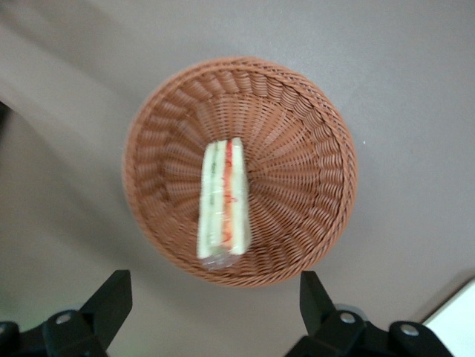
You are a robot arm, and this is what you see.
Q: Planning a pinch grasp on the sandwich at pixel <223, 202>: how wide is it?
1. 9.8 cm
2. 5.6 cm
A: 2
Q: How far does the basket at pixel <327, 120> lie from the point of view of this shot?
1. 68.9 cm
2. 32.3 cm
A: 2
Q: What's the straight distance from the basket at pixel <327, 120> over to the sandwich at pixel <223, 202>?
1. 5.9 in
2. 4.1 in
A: 1
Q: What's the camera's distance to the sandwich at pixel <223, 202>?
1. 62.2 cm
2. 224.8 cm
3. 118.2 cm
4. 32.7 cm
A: 4
